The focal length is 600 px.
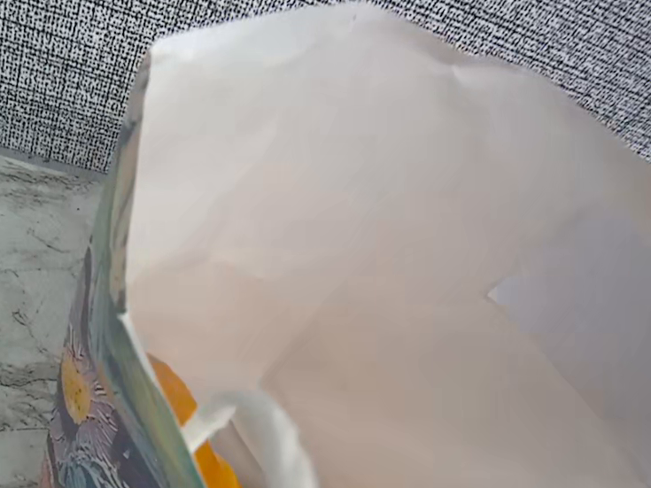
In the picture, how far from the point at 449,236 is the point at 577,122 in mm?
37

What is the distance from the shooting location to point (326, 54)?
14.1 centimetres

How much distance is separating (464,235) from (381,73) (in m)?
0.052

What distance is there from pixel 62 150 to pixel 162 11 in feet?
0.421

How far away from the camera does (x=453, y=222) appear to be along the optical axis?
0.182 m

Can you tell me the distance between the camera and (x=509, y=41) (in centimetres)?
52.9

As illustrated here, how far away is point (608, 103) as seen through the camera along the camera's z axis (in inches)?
23.11

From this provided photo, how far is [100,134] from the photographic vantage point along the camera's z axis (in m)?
0.486

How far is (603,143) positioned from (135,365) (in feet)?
0.414

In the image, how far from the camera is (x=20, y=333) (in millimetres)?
341

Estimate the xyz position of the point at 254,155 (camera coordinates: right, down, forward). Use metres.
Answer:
(-0.018, -0.019, 0.150)

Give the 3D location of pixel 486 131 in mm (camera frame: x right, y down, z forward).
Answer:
(35, -23, 167)

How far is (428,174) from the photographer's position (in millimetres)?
174

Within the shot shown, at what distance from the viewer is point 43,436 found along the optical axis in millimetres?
306

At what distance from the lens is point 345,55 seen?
14.4 cm

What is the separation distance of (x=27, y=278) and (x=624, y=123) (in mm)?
497

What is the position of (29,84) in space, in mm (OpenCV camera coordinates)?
(-229, -120, 448)

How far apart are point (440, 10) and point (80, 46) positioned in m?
0.259
